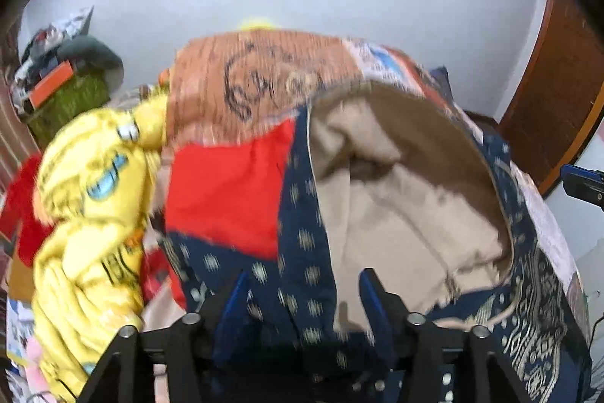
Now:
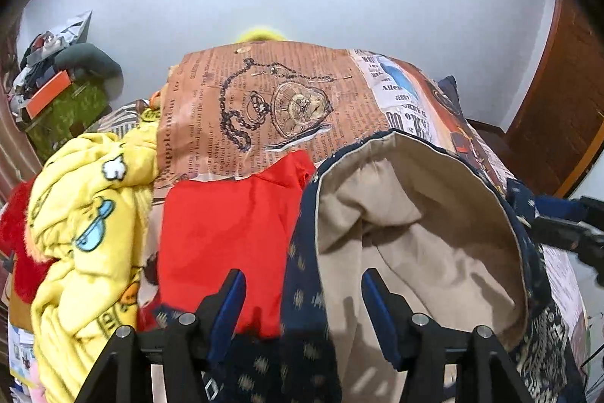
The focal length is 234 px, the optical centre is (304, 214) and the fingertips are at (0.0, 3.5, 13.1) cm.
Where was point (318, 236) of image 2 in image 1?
[313, 163]
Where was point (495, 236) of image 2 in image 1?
[471, 174]
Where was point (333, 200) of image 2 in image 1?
[322, 126]
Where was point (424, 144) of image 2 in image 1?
[399, 92]
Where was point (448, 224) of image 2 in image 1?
[427, 165]
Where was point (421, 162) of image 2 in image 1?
[398, 109]
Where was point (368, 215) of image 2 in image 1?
[353, 144]
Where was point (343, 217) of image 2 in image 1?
[331, 141]
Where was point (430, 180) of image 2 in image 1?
[407, 125]
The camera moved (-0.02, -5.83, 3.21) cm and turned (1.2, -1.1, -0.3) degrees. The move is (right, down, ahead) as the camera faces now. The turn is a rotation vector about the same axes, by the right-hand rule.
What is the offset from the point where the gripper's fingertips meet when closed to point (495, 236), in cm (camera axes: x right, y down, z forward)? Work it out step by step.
Match in image 1: (471, 174)
Lens distortion: too large to triangulate
Depth by eye ≈ 15.6 cm
Right of the camera ≈ 17.0 cm
Down from the camera ≈ 1.9 cm
From the fingertips = (right, down, depth) − fingertips = (17.0, 1.9, 15.6) − (0.0, 3.5, 13.1) = (17.0, -1.6, 2.5) cm
Between the fingers? no
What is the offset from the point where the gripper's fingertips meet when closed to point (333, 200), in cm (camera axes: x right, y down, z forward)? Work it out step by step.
Match in image 1: (322, 126)
Lens distortion: small
With the camera's turn undone = (322, 126) rotated by (-1.2, 1.1, 0.3) degrees = (327, 132)
Parallax in y = 132 − 200 = -68 px
Pixels from centre = 132 − 214 = -82 px
Depth = (focal length × move down − pixels from centre × move ahead) / parallax = (234 × (-5.83) − (-82) × 3.21) / (-68) = (-1364.22 − (-263.22)) / (-68) = -1101 / (-68) = 16.2 cm
Right of the camera = (x − centre x) × depth / focal length = (333 − 304) × 16.2 / 234 = 2.0 cm
Down from the camera = (y − centre y) × depth / focal length = (200 − 214) × 16.2 / 234 = -1.0 cm
From the fingertips = (right, down, depth) − fingertips = (2.0, -1.0, 16.2) − (0.0, 3.5, 13.1) = (2.0, -4.5, 3.1) cm
Between the fingers? no
